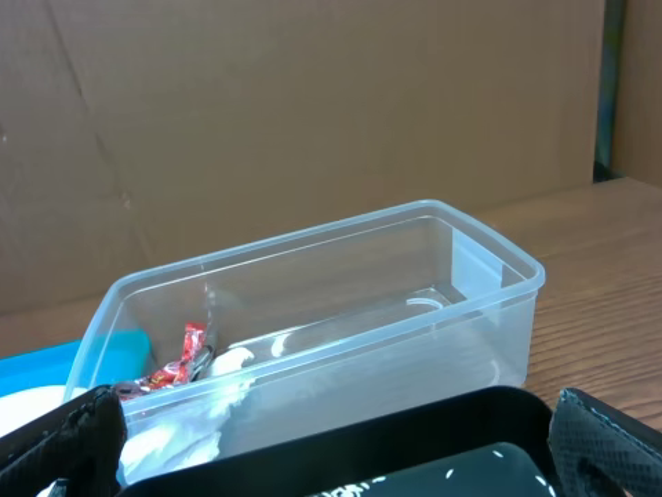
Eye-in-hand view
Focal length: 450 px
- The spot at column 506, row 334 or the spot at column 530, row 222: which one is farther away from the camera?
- The spot at column 530, row 222
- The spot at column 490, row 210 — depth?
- 0.645 metres
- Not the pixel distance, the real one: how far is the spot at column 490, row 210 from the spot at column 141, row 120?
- 0.481 metres
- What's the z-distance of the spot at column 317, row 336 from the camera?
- 0.442 metres
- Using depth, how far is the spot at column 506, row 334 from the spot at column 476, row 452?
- 0.079 metres
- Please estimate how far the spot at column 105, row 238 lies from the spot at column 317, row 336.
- 0.333 metres
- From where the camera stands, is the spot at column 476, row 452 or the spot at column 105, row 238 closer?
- The spot at column 476, row 452
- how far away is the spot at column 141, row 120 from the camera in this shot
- 0.535 metres
